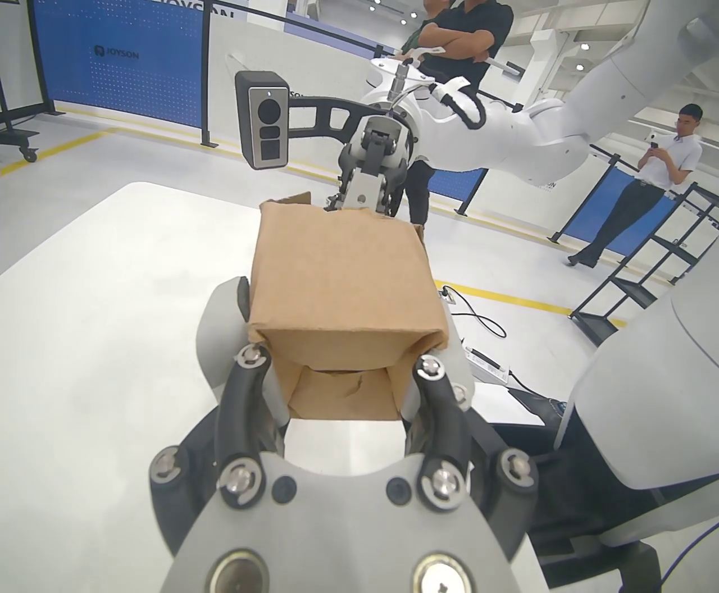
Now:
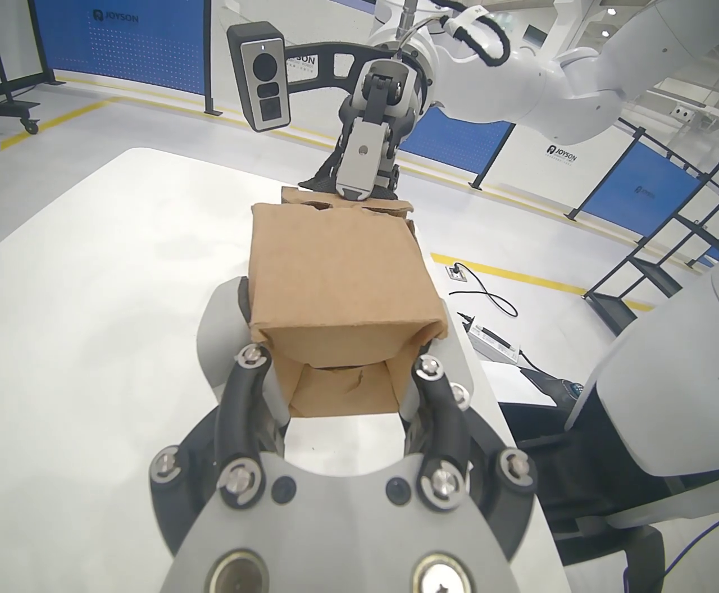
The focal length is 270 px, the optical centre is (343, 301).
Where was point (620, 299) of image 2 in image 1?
[605, 317]
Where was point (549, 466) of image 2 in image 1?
[540, 486]
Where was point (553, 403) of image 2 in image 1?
[541, 422]
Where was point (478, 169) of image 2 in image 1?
[463, 196]
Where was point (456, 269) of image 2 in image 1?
[445, 292]
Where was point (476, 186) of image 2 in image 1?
[462, 213]
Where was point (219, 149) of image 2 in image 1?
[214, 179]
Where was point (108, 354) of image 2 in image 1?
[108, 378]
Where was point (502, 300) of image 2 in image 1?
[490, 321]
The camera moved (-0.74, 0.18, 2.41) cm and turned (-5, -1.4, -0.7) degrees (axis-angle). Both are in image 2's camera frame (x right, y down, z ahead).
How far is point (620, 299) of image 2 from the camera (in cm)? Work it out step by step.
In image 1: (605, 317)
Lens distortion: too large to triangulate
Depth ~ 195.4 cm
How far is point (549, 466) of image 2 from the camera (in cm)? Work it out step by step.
In image 1: (540, 486)
Lens distortion: too large to triangulate
Depth ~ 56.4 cm
